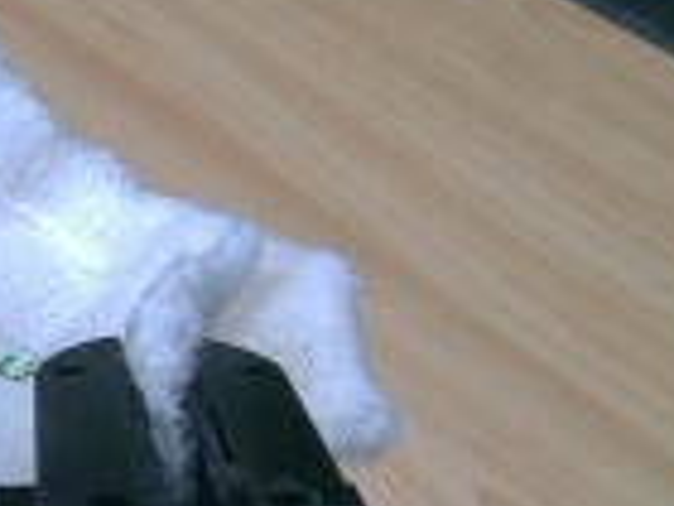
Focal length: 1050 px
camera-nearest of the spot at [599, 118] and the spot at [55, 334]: The spot at [55, 334].
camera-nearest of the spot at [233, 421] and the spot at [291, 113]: The spot at [233, 421].
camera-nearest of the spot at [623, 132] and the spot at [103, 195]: The spot at [103, 195].
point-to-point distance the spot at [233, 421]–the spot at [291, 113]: 22.7 centimetres.
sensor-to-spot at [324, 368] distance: 11.1 centimetres.
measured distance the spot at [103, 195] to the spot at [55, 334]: 2.1 centimetres.
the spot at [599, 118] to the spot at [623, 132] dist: 0.8 centimetres.
